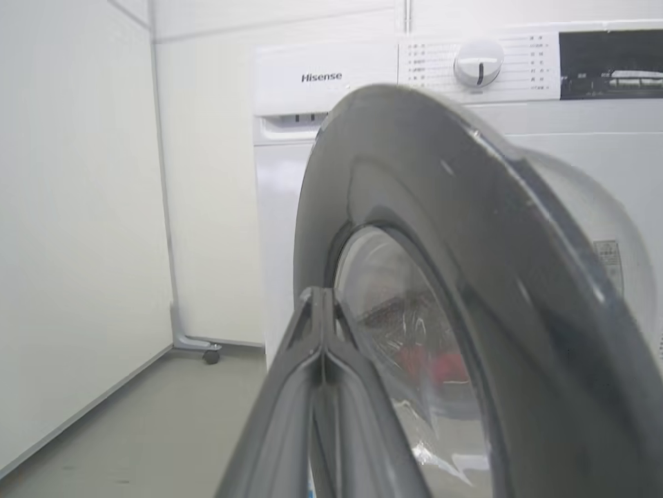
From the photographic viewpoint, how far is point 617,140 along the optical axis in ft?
1.19

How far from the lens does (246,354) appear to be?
4.233 ft

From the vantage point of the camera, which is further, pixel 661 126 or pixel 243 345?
pixel 243 345

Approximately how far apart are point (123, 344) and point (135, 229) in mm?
371

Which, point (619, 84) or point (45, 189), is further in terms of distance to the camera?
point (45, 189)

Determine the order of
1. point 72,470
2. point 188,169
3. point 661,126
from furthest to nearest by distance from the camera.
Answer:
point 188,169 → point 72,470 → point 661,126

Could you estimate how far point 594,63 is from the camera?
0.35 meters

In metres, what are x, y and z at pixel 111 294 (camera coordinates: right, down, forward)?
(-0.667, 0.139, 1.009)

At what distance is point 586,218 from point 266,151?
0.40m

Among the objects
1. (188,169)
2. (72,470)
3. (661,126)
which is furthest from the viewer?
(188,169)

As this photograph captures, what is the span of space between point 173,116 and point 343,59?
943mm

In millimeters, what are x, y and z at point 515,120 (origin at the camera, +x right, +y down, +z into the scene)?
(214, -148, 386)

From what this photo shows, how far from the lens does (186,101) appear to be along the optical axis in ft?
3.68

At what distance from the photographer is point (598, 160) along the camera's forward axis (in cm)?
37.1

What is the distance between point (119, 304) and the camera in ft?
3.42

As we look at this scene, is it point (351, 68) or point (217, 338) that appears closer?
point (351, 68)

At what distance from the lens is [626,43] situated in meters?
0.34

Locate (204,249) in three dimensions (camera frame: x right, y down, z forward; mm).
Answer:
(-465, 4, 1232)

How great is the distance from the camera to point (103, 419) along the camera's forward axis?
36.01 inches

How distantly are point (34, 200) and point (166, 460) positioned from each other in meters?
0.68

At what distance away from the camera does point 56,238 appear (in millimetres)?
818

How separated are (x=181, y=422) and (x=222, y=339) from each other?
426 millimetres

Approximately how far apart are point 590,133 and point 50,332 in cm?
113.7
